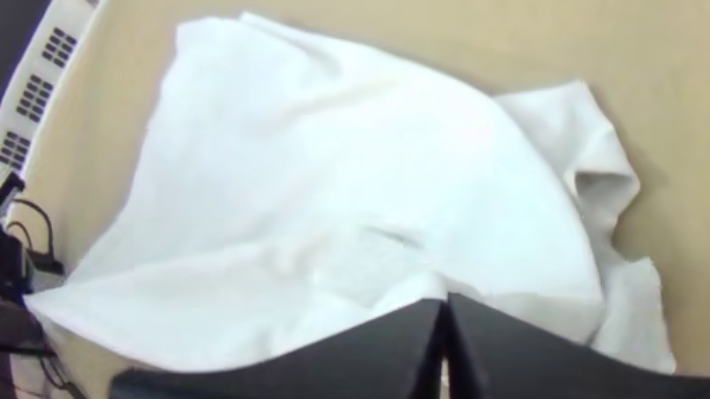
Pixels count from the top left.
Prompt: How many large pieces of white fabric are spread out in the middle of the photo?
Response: There is one large piece of white fabric.

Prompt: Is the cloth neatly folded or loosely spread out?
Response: It is loosely spread out, with creases and a crumpled part on the right.

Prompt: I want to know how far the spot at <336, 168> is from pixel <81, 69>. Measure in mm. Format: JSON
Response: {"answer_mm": 597}

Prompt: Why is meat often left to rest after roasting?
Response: Resting helps the meat keep more of its juices when it is cut.

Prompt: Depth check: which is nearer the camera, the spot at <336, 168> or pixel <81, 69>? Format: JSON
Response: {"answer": "spot at <336, 168>"}

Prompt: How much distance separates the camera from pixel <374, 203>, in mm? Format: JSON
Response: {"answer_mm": 331}

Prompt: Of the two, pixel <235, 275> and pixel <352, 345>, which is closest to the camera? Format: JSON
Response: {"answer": "pixel <352, 345>"}

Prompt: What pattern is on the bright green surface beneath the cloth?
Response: The surface beneath the cloth isn't bright green; it is a plain tan colour.

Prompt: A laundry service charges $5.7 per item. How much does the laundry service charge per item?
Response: It charges $5.7 per item.

